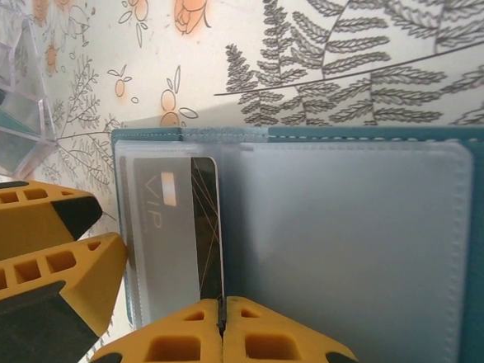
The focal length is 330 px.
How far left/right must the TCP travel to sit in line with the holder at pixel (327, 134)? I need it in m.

right: 0.025m

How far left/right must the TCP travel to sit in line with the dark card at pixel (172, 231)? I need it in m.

left: 0.017m

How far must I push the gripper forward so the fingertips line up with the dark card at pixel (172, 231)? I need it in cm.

2.7cm

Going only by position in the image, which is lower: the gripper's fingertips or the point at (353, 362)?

the point at (353, 362)

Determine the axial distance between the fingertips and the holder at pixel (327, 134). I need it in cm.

0.7cm

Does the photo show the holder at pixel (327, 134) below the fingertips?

no

